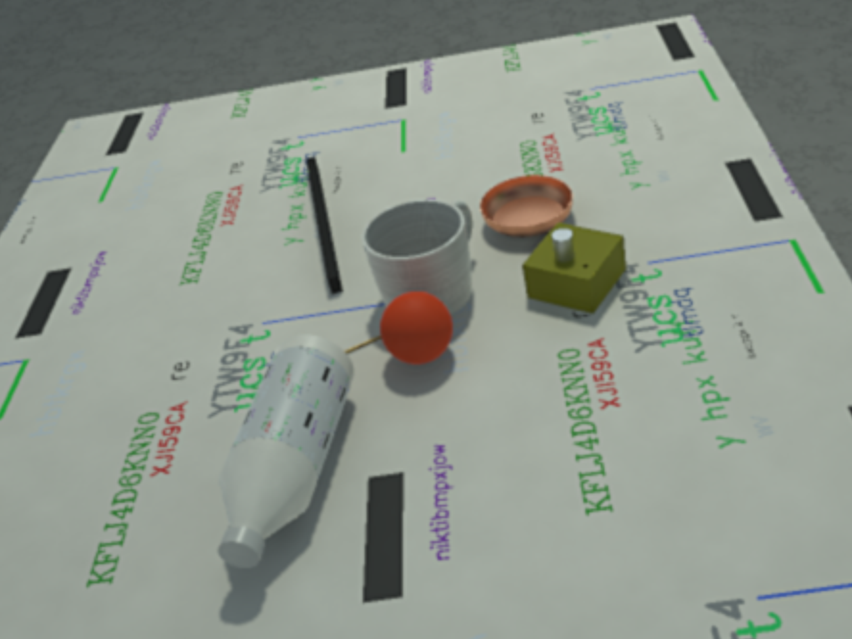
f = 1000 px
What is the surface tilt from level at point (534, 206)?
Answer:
Around 1 deg.
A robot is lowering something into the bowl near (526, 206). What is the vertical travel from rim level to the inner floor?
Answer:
Around 2.0 cm.
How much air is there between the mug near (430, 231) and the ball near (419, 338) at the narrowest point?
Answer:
Around 0.9 cm.
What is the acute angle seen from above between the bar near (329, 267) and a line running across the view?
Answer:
Around 80 deg.
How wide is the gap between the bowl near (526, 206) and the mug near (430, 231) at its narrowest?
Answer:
Around 2.3 cm.
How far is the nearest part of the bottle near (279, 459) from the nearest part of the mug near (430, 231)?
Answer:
Around 9.4 cm.
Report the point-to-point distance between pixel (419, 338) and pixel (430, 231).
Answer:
Around 16.0 cm.
